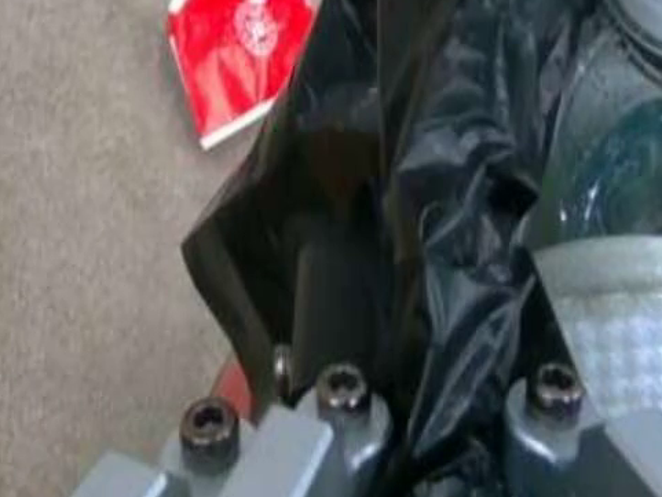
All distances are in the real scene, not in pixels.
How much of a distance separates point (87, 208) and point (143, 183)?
0.045 meters

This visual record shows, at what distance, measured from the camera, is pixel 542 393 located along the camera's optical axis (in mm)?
89

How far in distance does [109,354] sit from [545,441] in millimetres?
416

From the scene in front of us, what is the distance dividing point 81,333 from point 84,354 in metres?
0.011

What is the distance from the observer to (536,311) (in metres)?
0.100

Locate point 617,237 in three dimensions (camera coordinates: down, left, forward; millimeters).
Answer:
(-1, -50, 115)

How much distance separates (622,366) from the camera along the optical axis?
10.4 centimetres

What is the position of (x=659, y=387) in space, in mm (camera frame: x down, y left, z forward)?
(16, -51, 102)

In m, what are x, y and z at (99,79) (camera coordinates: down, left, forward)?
(-0.097, 0.176, 0.514)

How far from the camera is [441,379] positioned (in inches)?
3.57

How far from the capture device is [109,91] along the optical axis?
0.516 m

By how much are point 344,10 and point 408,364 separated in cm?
4.9

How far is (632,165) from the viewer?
111 mm

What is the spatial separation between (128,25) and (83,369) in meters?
0.215

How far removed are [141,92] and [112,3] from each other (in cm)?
6.2

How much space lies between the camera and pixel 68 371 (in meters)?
0.446

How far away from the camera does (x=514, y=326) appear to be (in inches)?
3.72

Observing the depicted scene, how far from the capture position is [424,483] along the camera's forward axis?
3.54 inches
